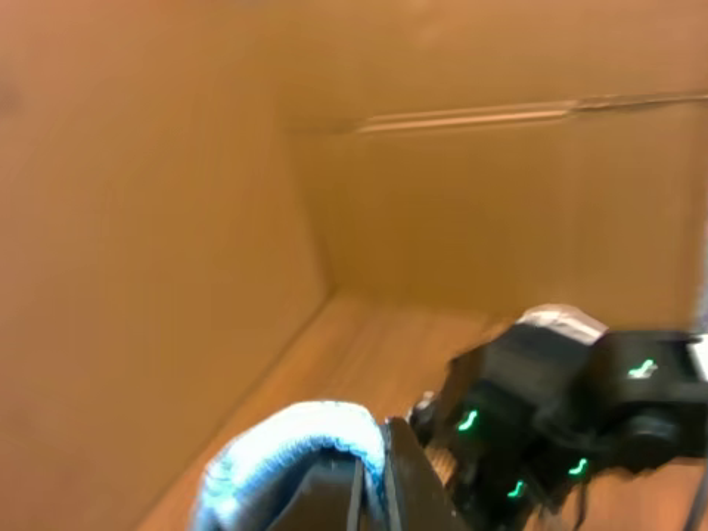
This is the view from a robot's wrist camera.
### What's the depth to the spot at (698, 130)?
Roughly 70.3 centimeters

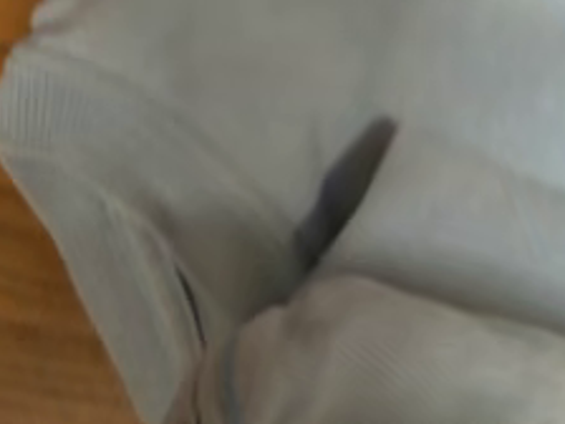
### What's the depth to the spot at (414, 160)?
Roughly 15.8 centimeters

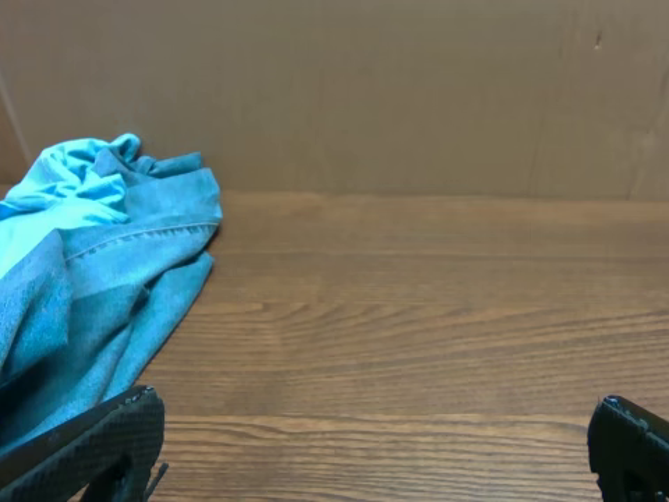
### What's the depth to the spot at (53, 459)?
Roughly 6.9 centimeters

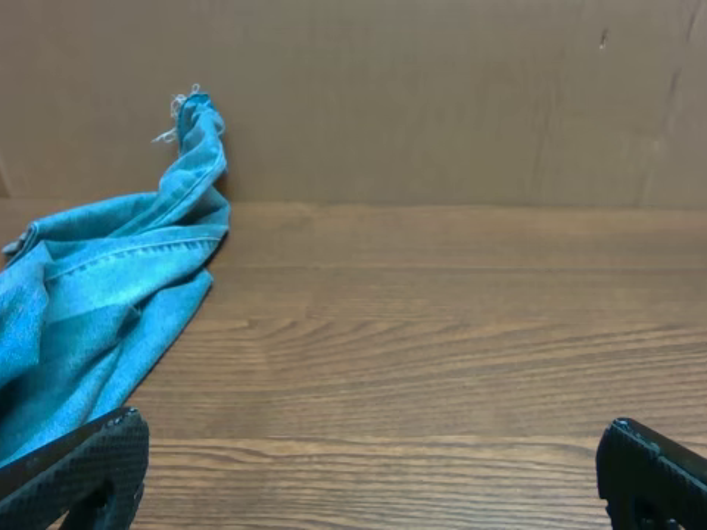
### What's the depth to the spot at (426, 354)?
Roughly 36.5 centimeters

